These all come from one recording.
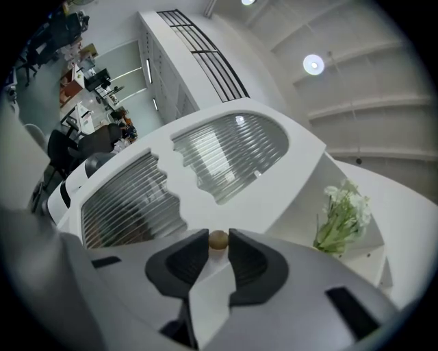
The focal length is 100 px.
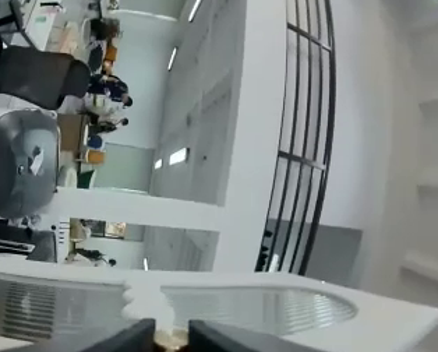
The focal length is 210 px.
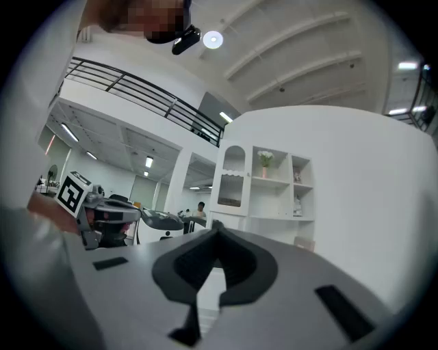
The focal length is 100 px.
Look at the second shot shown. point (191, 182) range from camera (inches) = 134.3
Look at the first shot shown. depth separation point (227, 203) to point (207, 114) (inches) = 4.7
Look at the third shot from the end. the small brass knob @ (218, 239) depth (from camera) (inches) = 4.0
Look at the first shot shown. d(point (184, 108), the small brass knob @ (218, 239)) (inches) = 134.6
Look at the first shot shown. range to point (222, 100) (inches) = 72.1
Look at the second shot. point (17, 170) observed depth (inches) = 24.5
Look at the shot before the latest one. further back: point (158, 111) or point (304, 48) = point (158, 111)
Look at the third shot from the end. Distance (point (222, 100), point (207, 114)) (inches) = 82.9
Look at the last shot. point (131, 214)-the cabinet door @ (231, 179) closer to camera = point (131, 214)
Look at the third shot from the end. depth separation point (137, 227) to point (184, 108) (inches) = 98.9
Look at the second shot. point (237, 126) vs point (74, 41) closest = point (237, 126)
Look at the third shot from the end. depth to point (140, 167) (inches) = 6.7
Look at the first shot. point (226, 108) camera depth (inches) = 10.4
